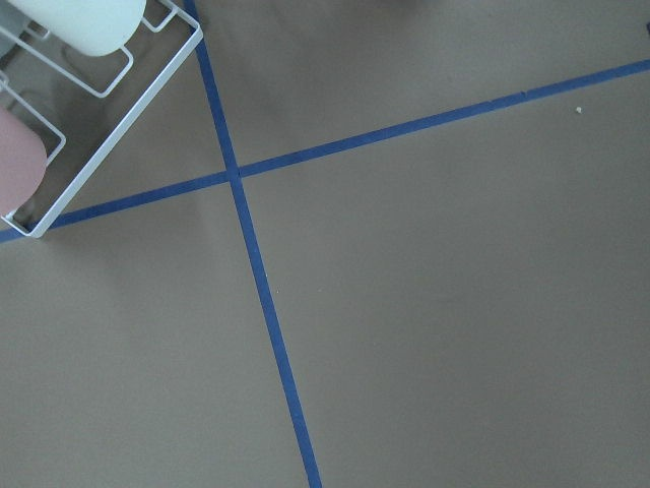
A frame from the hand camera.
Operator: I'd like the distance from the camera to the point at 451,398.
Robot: roughly 0.390 m
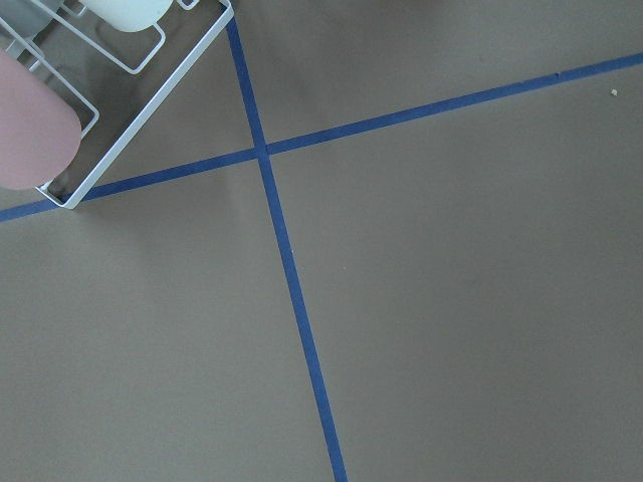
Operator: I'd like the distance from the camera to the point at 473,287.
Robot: roughly 0.391 m
